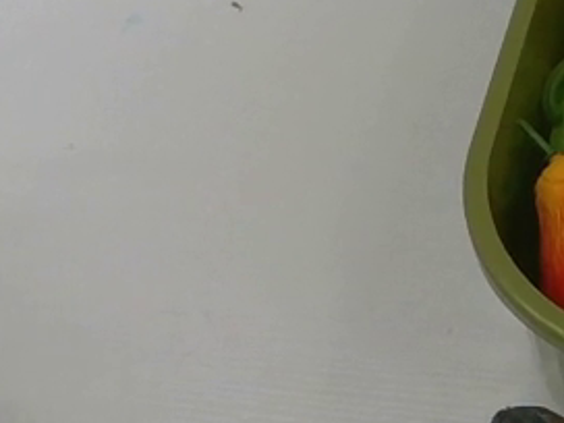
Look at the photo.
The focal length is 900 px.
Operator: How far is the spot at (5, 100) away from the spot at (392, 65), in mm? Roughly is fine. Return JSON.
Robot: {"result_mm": 296}
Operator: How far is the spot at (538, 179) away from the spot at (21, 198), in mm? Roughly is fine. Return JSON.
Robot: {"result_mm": 397}
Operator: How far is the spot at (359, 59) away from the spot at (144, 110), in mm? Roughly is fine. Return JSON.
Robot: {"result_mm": 154}
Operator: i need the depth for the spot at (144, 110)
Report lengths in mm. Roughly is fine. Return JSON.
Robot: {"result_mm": 636}
